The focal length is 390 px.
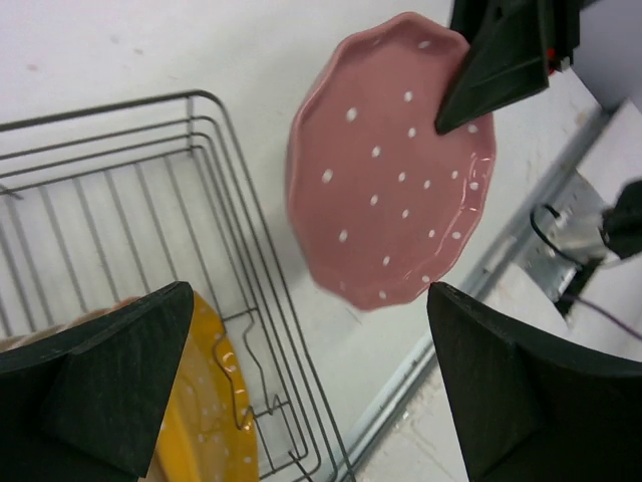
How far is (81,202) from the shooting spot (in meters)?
0.403

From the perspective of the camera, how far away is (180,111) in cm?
44.6

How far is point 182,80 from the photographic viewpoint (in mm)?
452

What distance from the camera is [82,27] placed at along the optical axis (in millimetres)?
425

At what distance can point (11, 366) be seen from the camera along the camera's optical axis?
7.2cm

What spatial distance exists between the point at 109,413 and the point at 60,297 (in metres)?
0.359

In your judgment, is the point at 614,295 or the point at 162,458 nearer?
the point at 162,458

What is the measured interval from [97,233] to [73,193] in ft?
0.159

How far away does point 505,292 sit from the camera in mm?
548

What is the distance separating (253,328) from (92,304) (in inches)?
6.51

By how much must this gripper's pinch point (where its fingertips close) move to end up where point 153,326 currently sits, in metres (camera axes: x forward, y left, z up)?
(-0.031, 0.046, -0.008)

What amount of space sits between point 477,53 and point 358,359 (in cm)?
35.0

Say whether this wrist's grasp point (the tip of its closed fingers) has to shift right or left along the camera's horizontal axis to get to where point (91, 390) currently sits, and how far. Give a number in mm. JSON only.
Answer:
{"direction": "left", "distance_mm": 46}

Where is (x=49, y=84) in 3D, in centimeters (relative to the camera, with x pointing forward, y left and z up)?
(40.8, 28.9, 17.0)

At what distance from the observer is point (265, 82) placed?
1.581 ft

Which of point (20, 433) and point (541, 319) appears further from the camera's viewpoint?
point (541, 319)

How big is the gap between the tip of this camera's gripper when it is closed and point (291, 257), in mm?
319

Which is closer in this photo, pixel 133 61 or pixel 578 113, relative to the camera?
pixel 133 61

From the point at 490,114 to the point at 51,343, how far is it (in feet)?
0.990

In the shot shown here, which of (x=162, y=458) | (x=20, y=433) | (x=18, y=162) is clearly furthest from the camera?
(x=18, y=162)

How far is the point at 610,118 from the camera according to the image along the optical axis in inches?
26.23

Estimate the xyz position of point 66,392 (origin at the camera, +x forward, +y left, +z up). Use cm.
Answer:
(7.8, 5.1, -2.9)

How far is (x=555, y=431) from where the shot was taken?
0.069m

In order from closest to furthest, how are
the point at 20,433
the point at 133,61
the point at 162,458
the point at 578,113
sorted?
the point at 20,433
the point at 162,458
the point at 133,61
the point at 578,113

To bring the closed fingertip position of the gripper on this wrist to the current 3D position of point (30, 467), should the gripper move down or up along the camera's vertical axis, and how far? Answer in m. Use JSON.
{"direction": "down", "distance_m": 0.024}

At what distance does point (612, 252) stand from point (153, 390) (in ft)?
1.959

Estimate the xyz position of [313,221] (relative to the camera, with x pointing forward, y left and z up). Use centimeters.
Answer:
(24.5, 0.6, 1.5)
